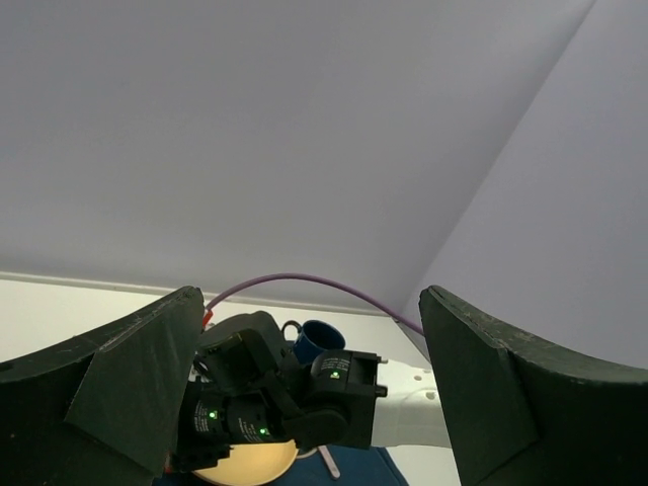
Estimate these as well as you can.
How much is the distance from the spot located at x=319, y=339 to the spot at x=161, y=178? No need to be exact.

Looks like 414 mm.

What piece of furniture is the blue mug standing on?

A white table

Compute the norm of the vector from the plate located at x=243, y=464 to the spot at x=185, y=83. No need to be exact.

565 mm or so.

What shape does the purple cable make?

It makes a curved arch.

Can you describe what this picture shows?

Between two dark gripper fingers, a black and white robot arm with green lights reaches over a white table with a blue mug, a yellow dish and a dark blue cloth, with plain grey walls behind.

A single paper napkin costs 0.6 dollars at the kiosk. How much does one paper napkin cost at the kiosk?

One paper napkin costs 0.6 dollars.

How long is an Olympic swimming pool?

50 metres

